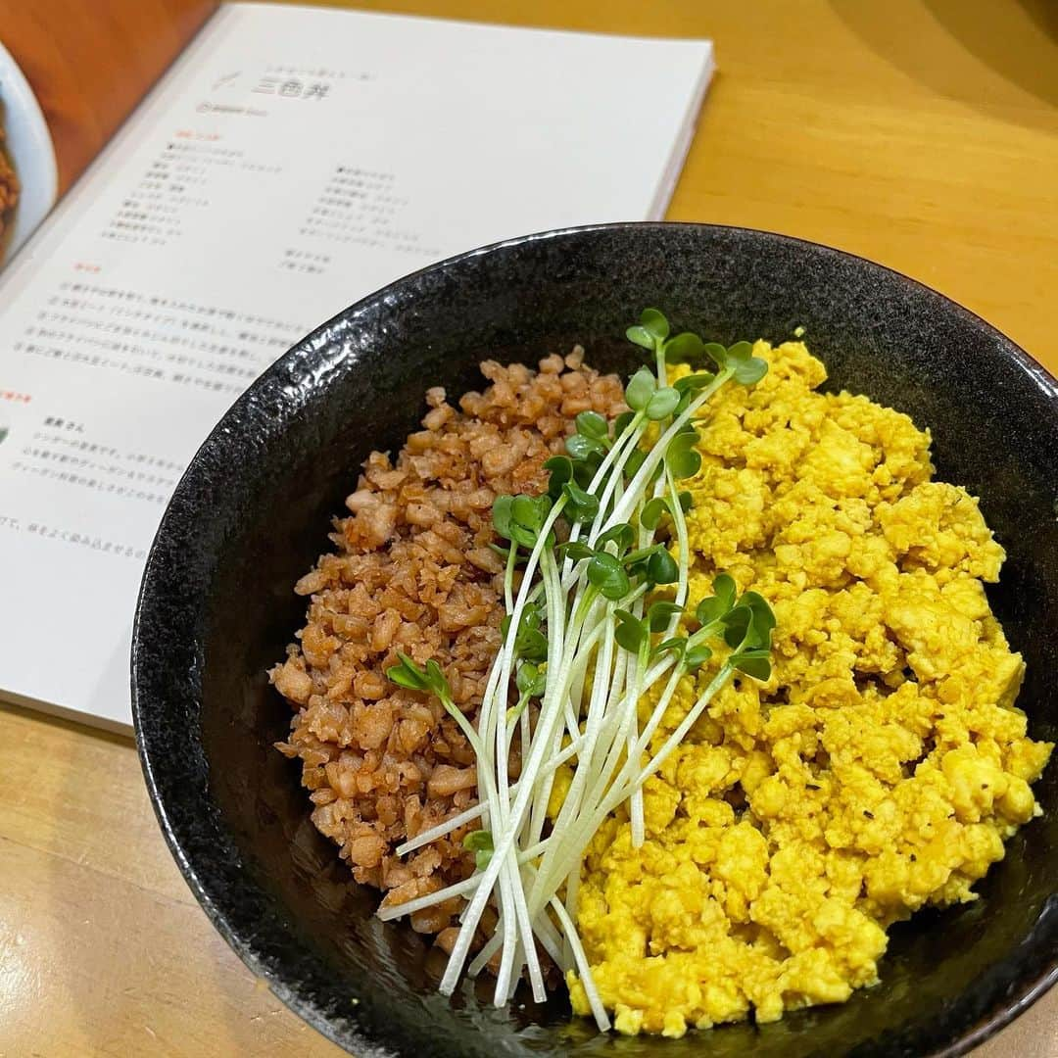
the green sprout leaf near (421, 678) distance from the seasoned minced soy meat near (418, 615) (millimetres)	17
